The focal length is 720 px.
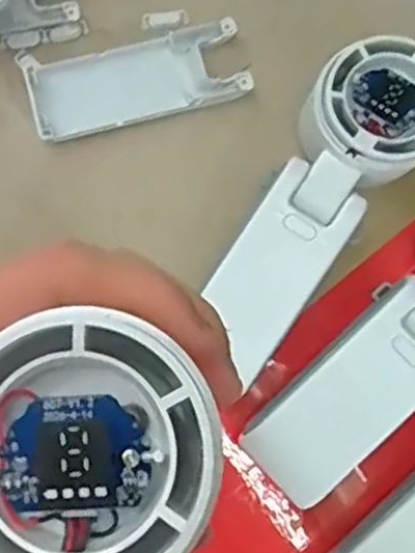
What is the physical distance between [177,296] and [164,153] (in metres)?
0.197

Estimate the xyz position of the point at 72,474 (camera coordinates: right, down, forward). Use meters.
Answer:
(-0.027, 0.039, 0.143)

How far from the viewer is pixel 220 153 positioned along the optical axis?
0.354 m

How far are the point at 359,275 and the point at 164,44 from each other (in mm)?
146

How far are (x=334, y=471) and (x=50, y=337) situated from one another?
20.0 centimetres

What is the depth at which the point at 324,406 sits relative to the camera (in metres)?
0.314

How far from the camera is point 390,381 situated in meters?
0.313

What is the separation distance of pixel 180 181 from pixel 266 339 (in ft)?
0.295

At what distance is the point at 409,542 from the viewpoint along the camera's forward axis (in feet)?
1.019

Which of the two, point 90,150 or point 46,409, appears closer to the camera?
point 46,409

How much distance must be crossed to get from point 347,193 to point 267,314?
0.063 meters

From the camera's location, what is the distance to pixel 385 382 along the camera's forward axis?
313mm

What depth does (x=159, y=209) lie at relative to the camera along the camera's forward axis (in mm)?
348

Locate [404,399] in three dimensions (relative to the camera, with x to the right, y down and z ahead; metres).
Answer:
(0.080, 0.050, 0.314)

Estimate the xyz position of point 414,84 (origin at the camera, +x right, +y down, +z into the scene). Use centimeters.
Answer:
(8.7, -8.2, 31.1)

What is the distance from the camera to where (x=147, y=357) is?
147 millimetres

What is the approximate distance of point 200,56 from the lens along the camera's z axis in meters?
0.347

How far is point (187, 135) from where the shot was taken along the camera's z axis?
352 millimetres

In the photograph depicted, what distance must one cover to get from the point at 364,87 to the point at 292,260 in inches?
3.13
